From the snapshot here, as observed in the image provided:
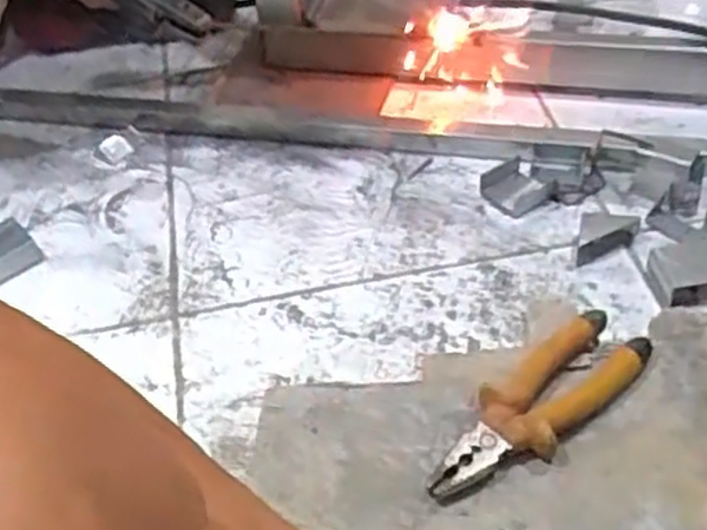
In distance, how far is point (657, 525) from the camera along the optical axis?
22.10 inches

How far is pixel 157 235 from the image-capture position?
80.7cm

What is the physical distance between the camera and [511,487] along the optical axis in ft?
1.948

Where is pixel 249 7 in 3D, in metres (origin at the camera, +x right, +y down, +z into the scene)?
(-0.117, -0.289, 0.975)

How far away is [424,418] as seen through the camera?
0.633 m

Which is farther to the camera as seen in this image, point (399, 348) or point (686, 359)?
point (399, 348)

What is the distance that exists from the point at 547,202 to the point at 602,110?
0.538ft

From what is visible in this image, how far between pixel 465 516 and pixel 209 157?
18.64 inches

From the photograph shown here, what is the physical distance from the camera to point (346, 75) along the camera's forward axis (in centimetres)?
92.7

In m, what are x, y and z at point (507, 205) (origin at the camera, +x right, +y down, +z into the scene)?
(0.141, -0.055, 0.802)

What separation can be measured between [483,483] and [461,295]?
0.189 metres

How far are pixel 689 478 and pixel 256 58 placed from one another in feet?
2.089

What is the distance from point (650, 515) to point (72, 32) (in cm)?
79.1

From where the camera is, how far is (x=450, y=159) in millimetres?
856

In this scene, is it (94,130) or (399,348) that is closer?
(399,348)

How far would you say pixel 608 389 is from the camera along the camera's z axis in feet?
2.038

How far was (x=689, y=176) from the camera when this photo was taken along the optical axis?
78.6 cm

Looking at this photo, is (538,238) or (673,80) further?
(673,80)

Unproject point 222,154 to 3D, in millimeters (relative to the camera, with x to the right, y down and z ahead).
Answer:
(-136, -114, 885)

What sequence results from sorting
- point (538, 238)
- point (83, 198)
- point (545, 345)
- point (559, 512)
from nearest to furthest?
point (559, 512) < point (545, 345) < point (538, 238) < point (83, 198)

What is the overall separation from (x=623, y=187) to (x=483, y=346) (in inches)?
9.16

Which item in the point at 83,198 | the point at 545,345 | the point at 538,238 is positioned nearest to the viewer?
the point at 545,345

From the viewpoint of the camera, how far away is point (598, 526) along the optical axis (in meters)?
0.571
